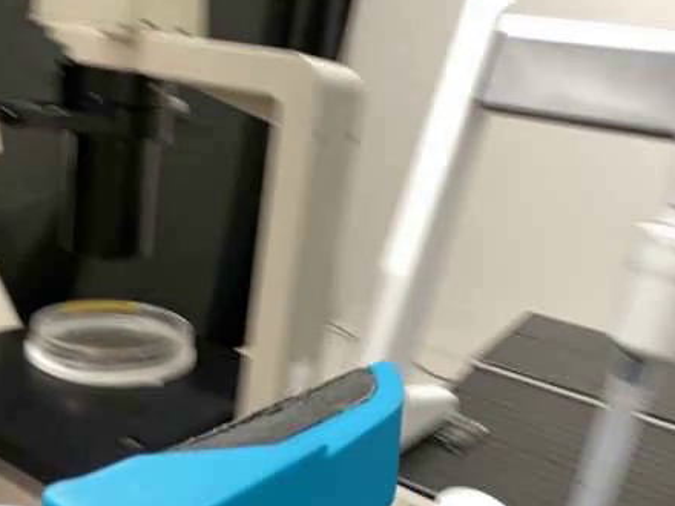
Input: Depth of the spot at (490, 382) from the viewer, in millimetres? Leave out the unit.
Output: 547
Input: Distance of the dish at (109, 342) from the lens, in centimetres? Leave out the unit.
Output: 45.5
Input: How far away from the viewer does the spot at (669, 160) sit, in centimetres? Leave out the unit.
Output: 86.2
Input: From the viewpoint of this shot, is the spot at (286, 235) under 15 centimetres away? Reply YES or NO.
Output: NO
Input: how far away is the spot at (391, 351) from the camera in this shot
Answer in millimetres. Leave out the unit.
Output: 382
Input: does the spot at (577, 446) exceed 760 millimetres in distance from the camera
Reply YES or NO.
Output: NO
